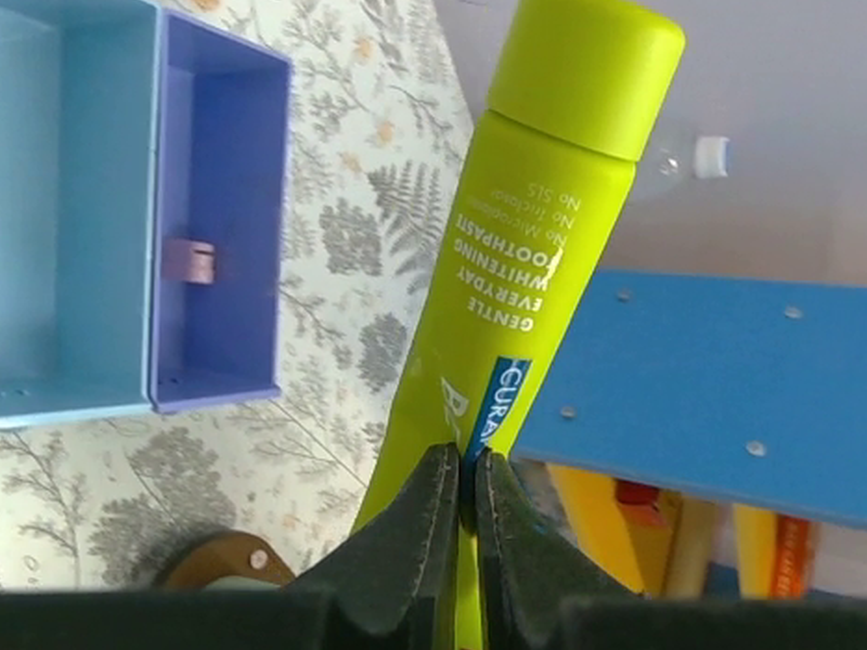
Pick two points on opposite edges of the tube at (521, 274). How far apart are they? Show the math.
Real size ≈ 2.7 cm
Opposite edges: (441, 247), (582, 295)
Apparent size = sqrt((582 - 441)^2 + (295 - 247)^2) = 149 px
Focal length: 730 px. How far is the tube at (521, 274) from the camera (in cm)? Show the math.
Depth = focal length * real size / apparent size = 730 * 2.7 / 149 = 13.2 cm
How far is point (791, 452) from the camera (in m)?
0.464
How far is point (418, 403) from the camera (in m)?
0.141
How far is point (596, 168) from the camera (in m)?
0.118
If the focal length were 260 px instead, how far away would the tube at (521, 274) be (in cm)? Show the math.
Depth = focal length * real size / apparent size = 260 * 2.7 / 149 = 4.7 cm
